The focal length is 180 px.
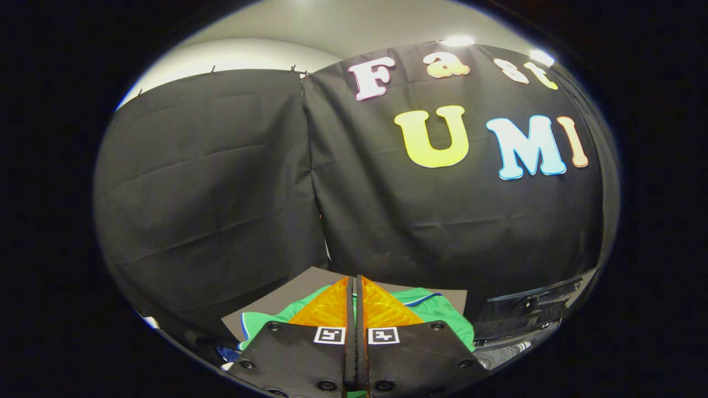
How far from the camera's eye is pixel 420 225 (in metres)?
0.811

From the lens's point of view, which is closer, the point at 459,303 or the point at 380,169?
the point at 459,303

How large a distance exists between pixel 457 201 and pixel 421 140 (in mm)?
348

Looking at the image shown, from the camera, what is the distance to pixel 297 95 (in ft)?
2.687

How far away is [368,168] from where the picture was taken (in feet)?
2.854

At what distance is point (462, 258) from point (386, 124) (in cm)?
81.6

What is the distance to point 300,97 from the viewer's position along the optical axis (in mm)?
831

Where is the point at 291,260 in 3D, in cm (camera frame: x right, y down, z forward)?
(-34.2, 30.3, 81.9)

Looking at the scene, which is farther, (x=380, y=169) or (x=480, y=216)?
(x=380, y=169)

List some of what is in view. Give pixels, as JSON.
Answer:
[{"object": "green garment", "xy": [442, 315]}, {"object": "dark machine", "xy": [525, 312]}]

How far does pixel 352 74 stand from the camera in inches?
29.89

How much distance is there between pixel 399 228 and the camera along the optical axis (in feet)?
2.857

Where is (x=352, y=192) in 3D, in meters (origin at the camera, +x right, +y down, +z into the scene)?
(-0.041, -0.086, 0.912)

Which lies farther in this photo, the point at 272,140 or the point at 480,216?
the point at 272,140

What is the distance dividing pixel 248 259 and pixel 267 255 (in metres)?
0.096

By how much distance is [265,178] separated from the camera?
73.3cm

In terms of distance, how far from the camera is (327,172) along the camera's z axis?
92.5 centimetres

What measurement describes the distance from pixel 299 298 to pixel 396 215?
2.092ft
